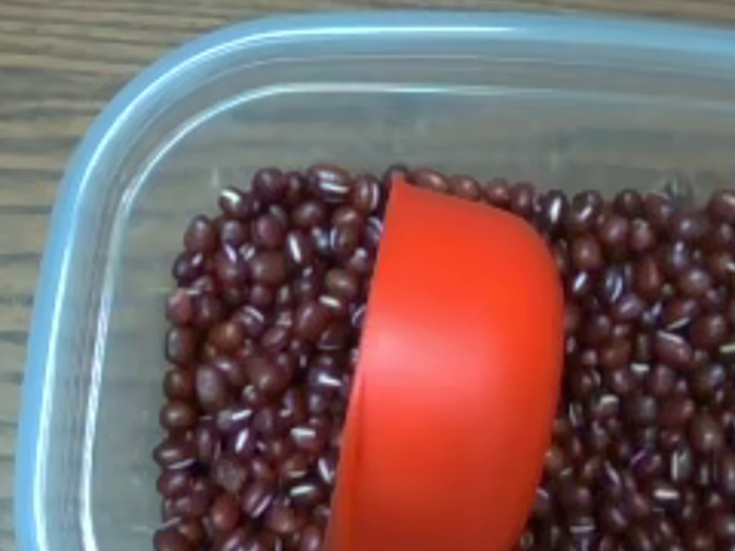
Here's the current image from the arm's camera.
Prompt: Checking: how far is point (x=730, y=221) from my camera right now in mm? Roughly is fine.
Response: 188

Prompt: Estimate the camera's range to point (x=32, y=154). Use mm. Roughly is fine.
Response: 233

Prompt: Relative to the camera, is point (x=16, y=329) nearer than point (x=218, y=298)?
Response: no

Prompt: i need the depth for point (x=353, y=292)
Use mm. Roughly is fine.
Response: 178

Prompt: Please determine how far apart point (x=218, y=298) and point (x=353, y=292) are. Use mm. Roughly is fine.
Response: 24

